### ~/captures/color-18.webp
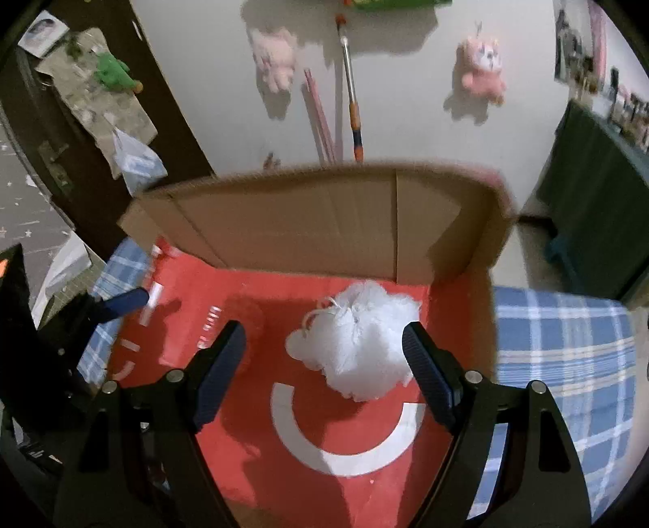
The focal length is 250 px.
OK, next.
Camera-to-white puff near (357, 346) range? ~16.1cm
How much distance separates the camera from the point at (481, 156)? ~85.9cm
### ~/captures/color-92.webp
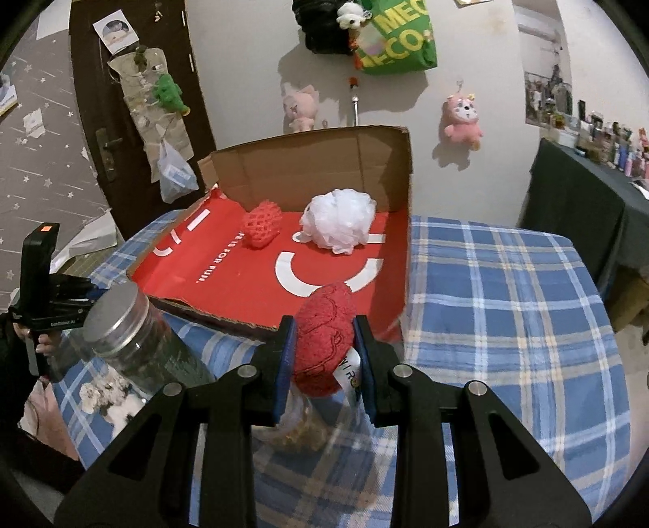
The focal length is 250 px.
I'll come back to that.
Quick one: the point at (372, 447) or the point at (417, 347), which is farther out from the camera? the point at (417, 347)
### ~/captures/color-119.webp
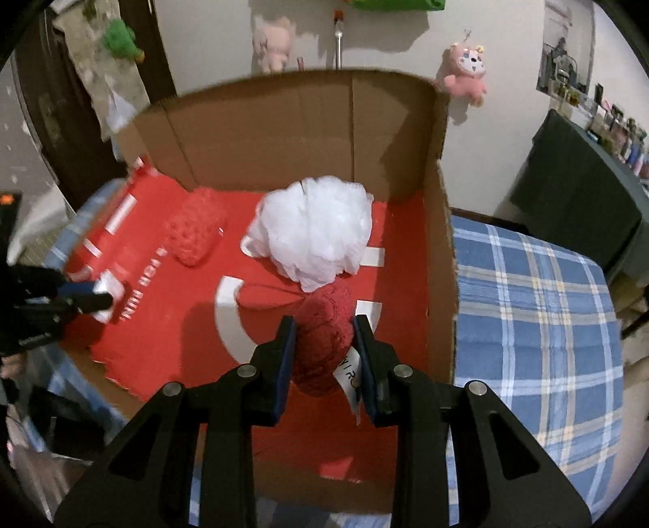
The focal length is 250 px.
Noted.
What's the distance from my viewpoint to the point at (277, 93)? ~18.3cm
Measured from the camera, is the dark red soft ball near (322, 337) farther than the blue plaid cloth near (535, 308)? no
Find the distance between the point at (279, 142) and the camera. ~22.6cm
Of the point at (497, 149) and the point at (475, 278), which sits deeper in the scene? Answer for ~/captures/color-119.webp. the point at (497, 149)
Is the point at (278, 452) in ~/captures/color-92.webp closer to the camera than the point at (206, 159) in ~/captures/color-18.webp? yes
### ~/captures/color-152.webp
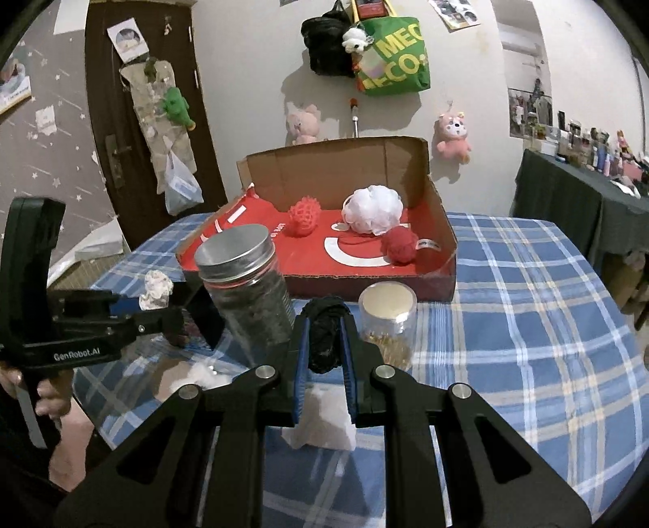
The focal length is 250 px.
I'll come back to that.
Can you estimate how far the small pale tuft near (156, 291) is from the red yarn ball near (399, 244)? ~27.0cm
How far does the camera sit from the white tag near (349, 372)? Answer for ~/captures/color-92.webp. ~9.3cm
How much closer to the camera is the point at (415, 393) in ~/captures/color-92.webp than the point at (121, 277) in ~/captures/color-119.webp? 15.7cm
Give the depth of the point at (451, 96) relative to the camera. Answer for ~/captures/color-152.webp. ~89.9cm
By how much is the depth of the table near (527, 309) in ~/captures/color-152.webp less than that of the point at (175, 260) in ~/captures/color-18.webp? 8.4cm
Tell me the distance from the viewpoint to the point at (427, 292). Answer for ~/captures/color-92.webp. ~24.7cm
